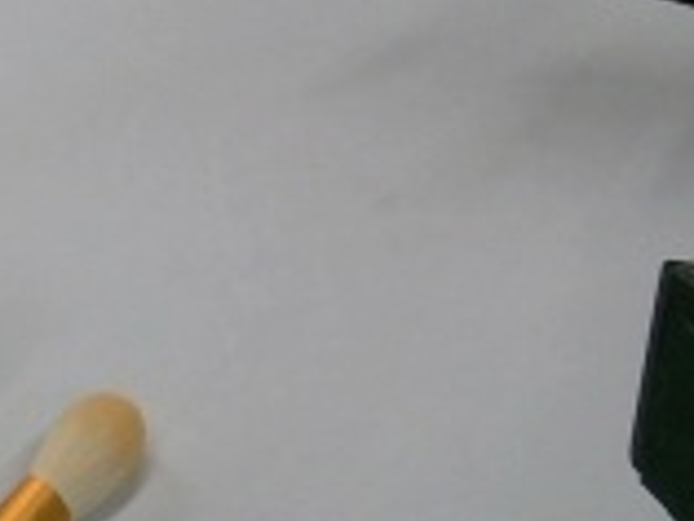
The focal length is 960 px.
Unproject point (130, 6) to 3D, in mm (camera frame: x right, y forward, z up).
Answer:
(-111, 482, 130)

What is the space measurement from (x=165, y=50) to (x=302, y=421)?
0.797 ft

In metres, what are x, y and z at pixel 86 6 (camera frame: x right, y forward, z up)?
(-0.132, 0.474, 0.129)

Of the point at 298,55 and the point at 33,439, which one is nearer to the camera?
the point at 33,439

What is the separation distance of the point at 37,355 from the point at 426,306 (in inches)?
5.00

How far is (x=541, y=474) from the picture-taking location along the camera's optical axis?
268 mm

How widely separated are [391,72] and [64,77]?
0.154m

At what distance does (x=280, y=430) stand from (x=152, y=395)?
3.7 centimetres

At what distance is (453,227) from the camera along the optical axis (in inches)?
14.36

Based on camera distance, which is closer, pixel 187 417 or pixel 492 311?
pixel 187 417

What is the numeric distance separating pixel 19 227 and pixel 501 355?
0.537 ft

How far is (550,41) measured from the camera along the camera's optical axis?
1.726 feet

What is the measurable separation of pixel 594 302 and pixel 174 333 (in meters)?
0.145

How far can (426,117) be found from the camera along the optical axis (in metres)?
0.436

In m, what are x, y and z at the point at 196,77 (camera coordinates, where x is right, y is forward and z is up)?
(-0.069, 0.430, 0.083)

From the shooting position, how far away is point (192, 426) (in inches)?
10.07

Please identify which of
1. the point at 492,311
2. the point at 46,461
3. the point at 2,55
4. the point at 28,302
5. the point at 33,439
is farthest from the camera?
the point at 2,55

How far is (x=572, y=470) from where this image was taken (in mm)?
272

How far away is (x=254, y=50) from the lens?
0.462 meters

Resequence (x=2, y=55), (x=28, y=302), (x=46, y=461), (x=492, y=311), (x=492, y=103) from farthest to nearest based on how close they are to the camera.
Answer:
1. (x=492, y=103)
2. (x=2, y=55)
3. (x=492, y=311)
4. (x=28, y=302)
5. (x=46, y=461)

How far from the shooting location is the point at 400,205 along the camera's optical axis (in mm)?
370

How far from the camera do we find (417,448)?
26.7 cm

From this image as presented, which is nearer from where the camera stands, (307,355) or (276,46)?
(307,355)
